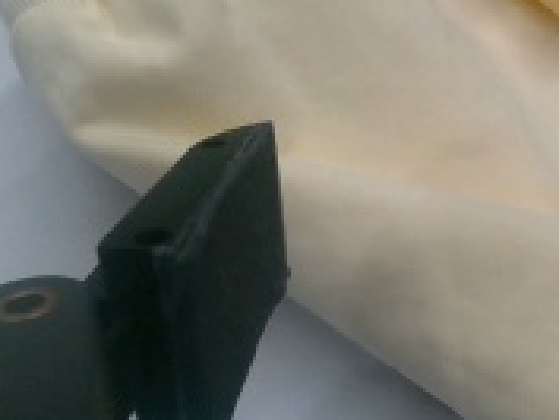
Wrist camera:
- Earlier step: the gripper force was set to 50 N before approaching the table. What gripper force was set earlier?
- The gripper force was set to 50 N.
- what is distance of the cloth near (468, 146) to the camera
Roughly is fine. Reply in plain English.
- It's 0.18 m away.
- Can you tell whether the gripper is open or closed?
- Not clearly; only part of it shows
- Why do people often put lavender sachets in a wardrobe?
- They make clothes smell pleasant and can help keep moths away.
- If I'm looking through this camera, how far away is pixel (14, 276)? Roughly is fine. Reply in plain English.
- I'd say 0.18 m.
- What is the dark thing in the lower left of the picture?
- It looks like part of the robot's black gripper, with a ring-shaped fitting on it.
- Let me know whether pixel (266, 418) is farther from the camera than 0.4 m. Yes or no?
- no
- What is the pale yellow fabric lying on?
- A plain, light greyish surface
